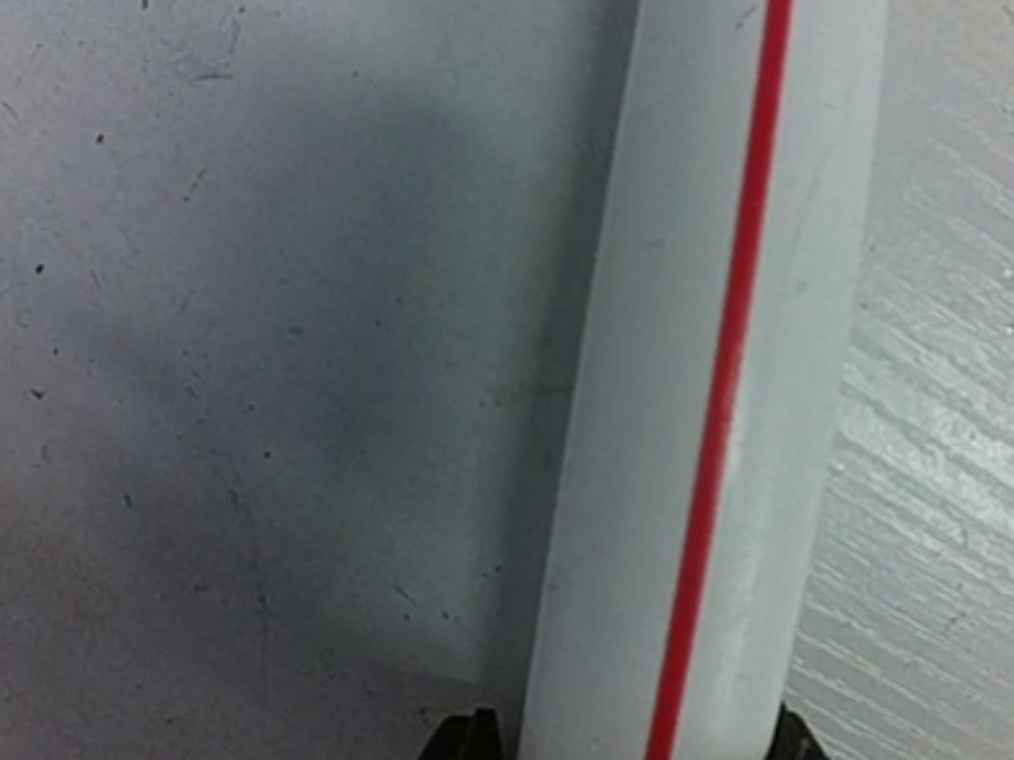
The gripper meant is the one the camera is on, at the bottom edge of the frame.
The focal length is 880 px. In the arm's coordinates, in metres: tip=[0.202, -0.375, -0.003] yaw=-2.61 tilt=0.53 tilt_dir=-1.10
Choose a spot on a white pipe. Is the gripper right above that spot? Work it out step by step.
White pipe: pixel (608, 665)
Where the gripper would land: (631, 744)
Gap right in the picture ≈ -0.003 m
Gap up in the picture ≈ 0.012 m
Picture right, in the arm's axes = (cos(yaw), sin(yaw)) = (cos(-2.61), sin(-2.61)) = (-0.862, -0.507)
Picture up, in the arm's axes = (-sin(yaw), cos(yaw)) = (0.507, -0.862)
Move = gap right * picture right + gap up * picture up = -0.003 * (-0.862, -0.507) + 0.012 * (0.507, -0.862) = (0.009, -0.009) m
Goal = tip + move = (0.202, -0.375) + (0.009, -0.009) = (0.211, -0.384) m
Length of the move = sqrt(0.009^2 + (-0.009)^2) = 0.013 m
Lined up (within 0.02 m)? 0.013 < 0.02, so yes
